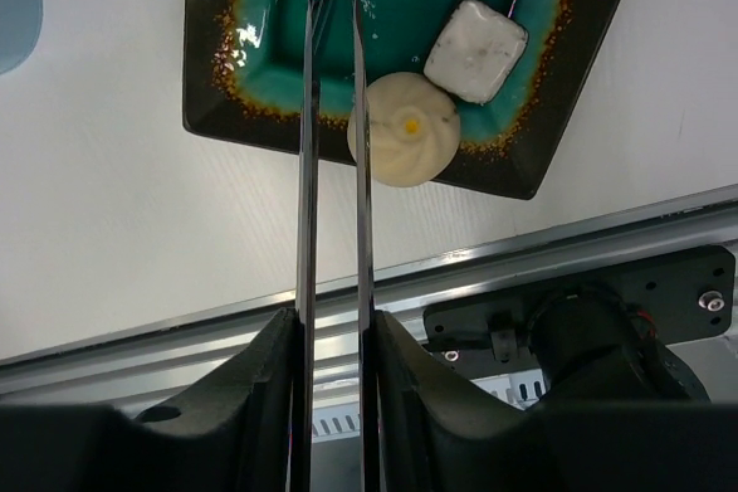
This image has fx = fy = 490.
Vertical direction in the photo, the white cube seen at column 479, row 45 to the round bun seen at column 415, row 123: down.
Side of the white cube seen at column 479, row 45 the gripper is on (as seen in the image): left
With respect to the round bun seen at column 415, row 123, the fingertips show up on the left side of the frame.
